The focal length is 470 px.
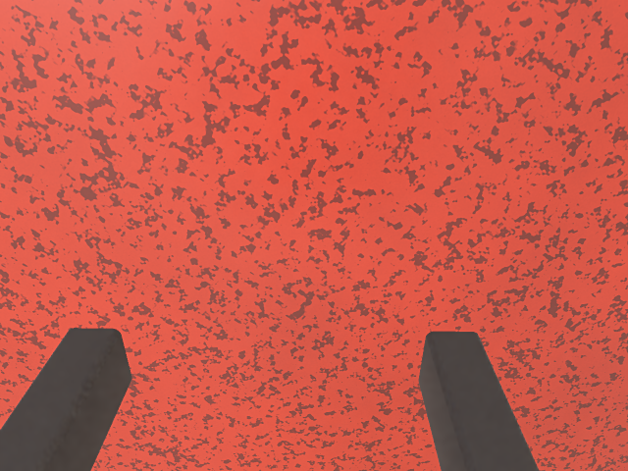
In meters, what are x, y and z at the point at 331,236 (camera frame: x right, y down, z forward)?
(0.007, 0.001, 0.183)

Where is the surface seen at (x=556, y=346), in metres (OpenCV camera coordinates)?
(0.109, 0.050, 0.210)

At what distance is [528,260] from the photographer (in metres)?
0.189

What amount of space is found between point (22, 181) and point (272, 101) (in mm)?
97

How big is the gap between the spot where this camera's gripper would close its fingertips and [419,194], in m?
0.094

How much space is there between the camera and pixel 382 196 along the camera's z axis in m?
0.175

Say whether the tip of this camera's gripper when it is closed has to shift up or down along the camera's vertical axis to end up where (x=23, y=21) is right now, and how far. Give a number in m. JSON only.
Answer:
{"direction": "up", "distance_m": 0.095}

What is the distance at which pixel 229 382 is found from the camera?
21.9 cm

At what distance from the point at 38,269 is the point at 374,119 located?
0.145 meters

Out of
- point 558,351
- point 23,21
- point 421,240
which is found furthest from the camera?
point 558,351

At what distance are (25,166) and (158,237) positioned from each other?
5.2cm

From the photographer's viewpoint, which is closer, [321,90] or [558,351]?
[321,90]

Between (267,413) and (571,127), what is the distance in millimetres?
181

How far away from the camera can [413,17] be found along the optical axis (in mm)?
147

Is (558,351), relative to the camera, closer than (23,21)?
No

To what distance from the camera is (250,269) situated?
190mm

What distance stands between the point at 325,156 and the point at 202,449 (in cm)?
16.8

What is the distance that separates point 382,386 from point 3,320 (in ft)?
0.559

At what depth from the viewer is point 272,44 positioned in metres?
0.150

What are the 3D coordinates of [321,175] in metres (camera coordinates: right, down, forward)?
(0.003, -0.022, 0.171)

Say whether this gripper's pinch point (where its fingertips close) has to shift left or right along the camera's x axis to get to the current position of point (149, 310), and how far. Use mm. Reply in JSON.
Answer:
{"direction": "left", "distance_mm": 61}

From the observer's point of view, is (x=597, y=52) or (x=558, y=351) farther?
(x=558, y=351)

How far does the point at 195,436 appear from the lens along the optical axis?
0.236m

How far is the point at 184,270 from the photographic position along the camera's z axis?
0.622ft

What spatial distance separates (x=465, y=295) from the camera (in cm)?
19.7

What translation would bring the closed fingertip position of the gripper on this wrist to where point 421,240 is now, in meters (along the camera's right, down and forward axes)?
(0.051, -0.025, 0.078)

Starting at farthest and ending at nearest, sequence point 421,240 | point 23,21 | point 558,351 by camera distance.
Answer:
point 558,351, point 421,240, point 23,21
